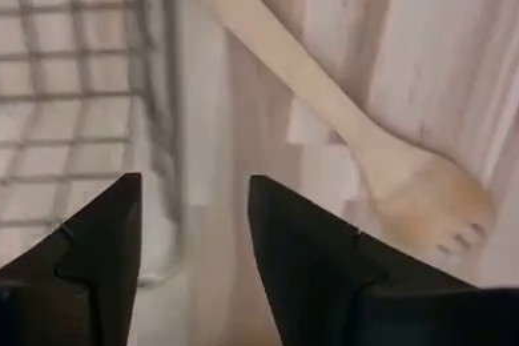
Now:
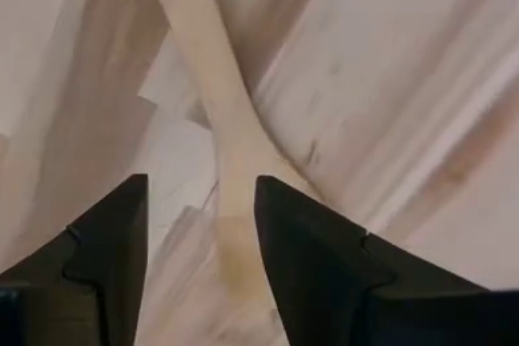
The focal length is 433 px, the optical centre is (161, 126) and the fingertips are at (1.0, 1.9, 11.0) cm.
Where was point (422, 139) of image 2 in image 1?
[502, 87]
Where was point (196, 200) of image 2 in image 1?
[351, 194]
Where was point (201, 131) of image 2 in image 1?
[339, 147]
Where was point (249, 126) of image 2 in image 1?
[372, 131]
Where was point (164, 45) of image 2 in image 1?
[294, 105]
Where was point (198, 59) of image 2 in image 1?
[321, 103]
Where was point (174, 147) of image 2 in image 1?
[324, 165]
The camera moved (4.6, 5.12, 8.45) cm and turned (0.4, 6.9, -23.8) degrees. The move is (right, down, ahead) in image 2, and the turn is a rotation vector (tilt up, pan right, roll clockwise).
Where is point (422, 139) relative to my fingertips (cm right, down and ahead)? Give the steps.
Same point in image 1: (502, 87)
Lens distortion: small
Without the rotation = (502, 87) rotated by (-0.4, -6.9, 23.8) degrees = (413, 213)
Shift in y = 213 - 139 = 74 px
Pixels from centre = 213 - 126 = 87 px
Depth = (focal length * move down - pixels from centre * move ahead) / shift = (433 * 5.12 - 87 * 8.45) / 74 = (2216.96 - 735.15) / 74 = 1481.81 / 74 = 20.0 cm
Right of the camera = (x - centre x) * depth / focal length = (422 - 161) * 20.0 / 433 = 12.1 cm
Down from the camera = (y - centre y) * depth / focal length = (139 - 126) * 20.0 / 433 = 0.6 cm
From the fingertips = (right, down, depth) - fingertips = (12.1, 0.6, 20.0) - (1.0, 1.9, 11.0) = (11.1, -1.3, 9.0) cm
Between the fingers? no
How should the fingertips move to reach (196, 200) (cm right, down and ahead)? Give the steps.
Same point in image 1: (351, 194)
Lens distortion: small
Without the rotation = (351, 194) rotated by (-0.4, -6.9, 23.8) degrees = (252, 252)
Shift in x = 252 - 196 = 56 px
Pixels from centre = 252 - 161 = 91 px
Depth = (focal length * move right - pixels from centre * move ahead) / shift = (433 * 4.6 - 91 * 8.45) / 56 = (1991.8 - 768.95) / 56 = 1222.85 / 56 = 21.8 cm
Right of the camera = (x - centre x) * depth / focal length = (196 - 161) * 21.8 / 433 = 1.8 cm
Down from the camera = (y - centre y) * depth / focal length = (200 - 126) * 21.8 / 433 = 3.7 cm
From the fingertips = (right, down, depth) - fingertips = (1.8, 3.7, 21.8) - (1.0, 1.9, 11.0) = (0.8, 1.8, 10.8) cm
Between the fingers? no
